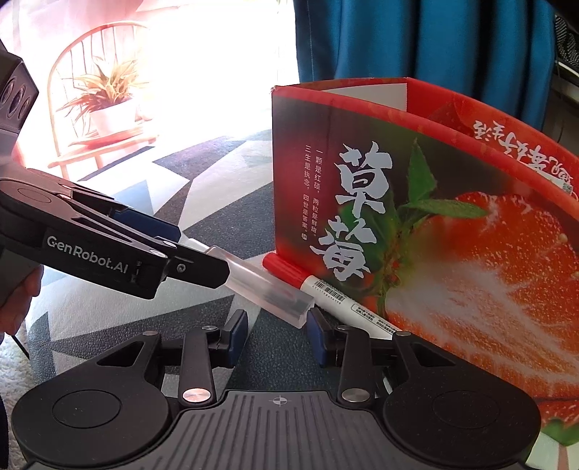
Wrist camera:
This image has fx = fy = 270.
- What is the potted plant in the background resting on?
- The potted plant is resting on the seat of a chair.
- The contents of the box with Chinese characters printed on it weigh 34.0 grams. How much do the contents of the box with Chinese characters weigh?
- The contents of the box weigh 34.0 grams.
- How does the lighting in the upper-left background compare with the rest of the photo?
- The upper-left background is very bright and washed out compared with the rest.
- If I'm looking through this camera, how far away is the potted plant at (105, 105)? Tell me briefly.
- The camera is 0.541 m from the potted plant at (105, 105).
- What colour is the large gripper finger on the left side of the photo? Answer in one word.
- Black
